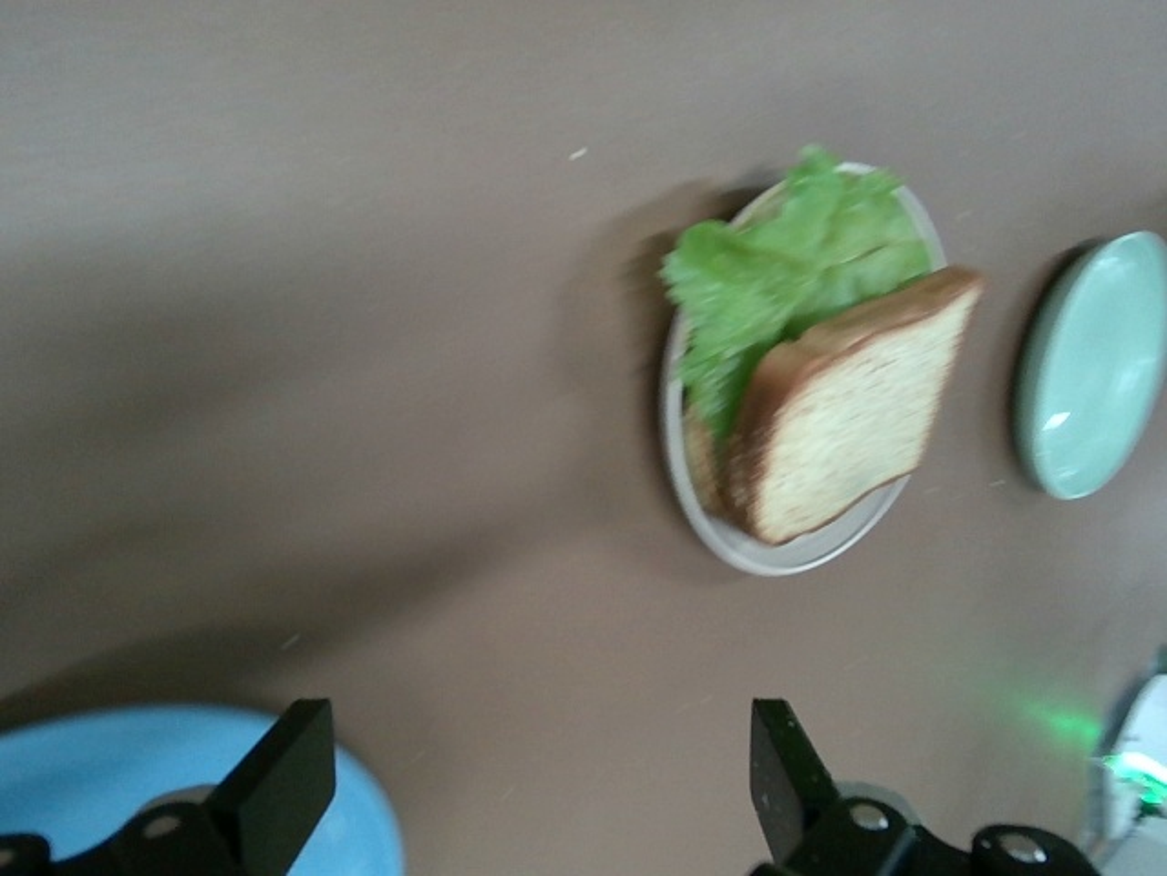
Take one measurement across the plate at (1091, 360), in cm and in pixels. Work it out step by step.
True size ≈ 19.3 cm
Edge pixels: (1060, 498), (1125, 236)
Size in the image = √((1125 − 1060)² + (498 − 236)²) = 270 px
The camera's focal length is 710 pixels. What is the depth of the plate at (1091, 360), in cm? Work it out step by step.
Distance = focal length × true size ÷ size in the image = 710 × 19.3 ÷ 270 = 50.8 cm
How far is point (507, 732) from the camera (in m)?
0.319
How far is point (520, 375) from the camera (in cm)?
28.1
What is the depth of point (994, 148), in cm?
42.1
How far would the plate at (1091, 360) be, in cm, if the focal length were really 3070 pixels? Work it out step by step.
Distance = focal length × true size ÷ size in the image = 3070 × 19.3 ÷ 270 = 219.4 cm
